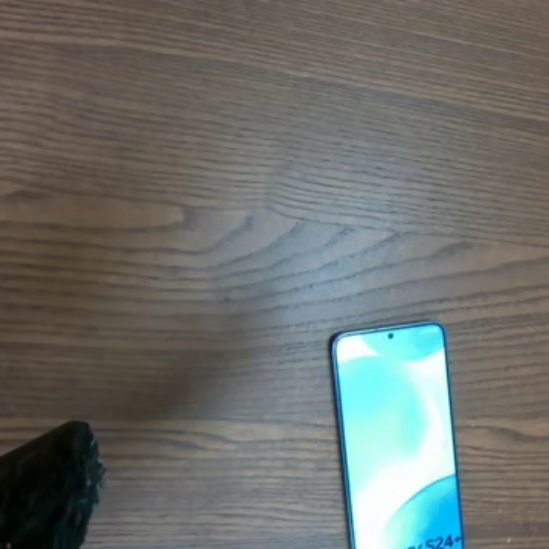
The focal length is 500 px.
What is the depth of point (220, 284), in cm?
29.2
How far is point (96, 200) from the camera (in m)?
0.275
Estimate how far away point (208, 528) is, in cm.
28.9
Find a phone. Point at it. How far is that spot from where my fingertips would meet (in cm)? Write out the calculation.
Where the fingertips would meet: pixel (337, 450), depth ≈ 9.5 cm
Phone: pixel (391, 363), depth ≈ 30.9 cm
Ahead = object depth - fingertip depth = 30.9 - 9.5 = 21.4 cm
Right of the fingertips ≈ 3.1 cm
Down from the fingertips ≈ 2.2 cm
Total distance = √(ahead² + right² + down²) = √(21.4² + 3.1² + 2.2²) = 21.7 cm
